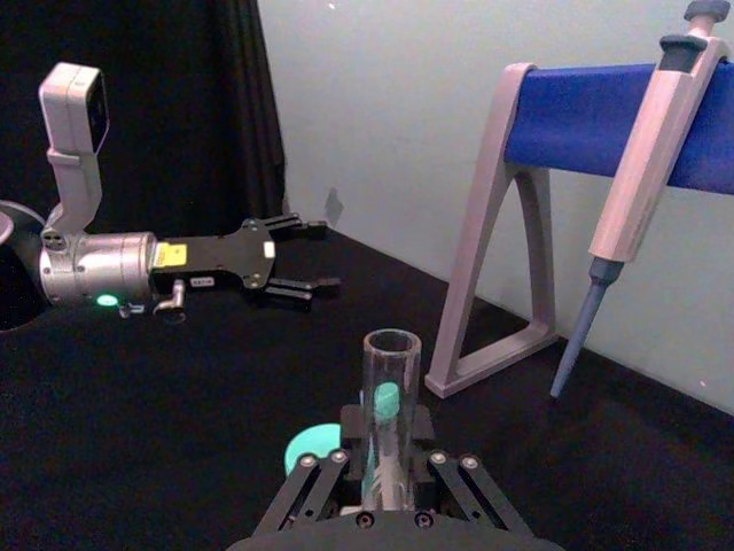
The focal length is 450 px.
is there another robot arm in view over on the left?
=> yes, there is
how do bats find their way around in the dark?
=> most of them use echolocation, making high-pitched sounds and listening for the echoes.
Tell me if the test tube at column 391, row 380 is nearer to the camera than 210 mm.
=> yes
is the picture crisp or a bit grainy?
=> a bit grainy and soft
The spot at pixel column 617, row 223 further away than the spot at pixel column 661, row 479?
=> no
What is the true 3D distance from the spot at pixel column 617, row 223 to the test tube at column 391, row 380?
=> approximately 188 mm
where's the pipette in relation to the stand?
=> it's hanging on the right side of the stand, with its tip pointing down.
How much farther into the scene does the spot at pixel column 139, row 37 lie than the spot at pixel column 415, row 247?
=> approximately 130 mm
